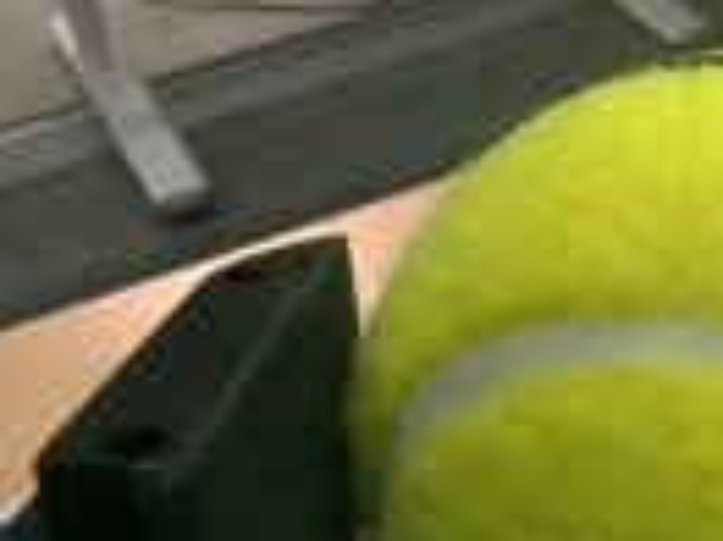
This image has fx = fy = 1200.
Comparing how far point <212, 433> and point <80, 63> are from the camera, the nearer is point <212, 433>.
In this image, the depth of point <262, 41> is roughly 1.97 meters.
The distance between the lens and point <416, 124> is 1.75 meters.
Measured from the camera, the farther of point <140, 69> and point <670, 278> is point <140, 69>.
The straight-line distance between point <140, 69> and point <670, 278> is 1.91 meters.
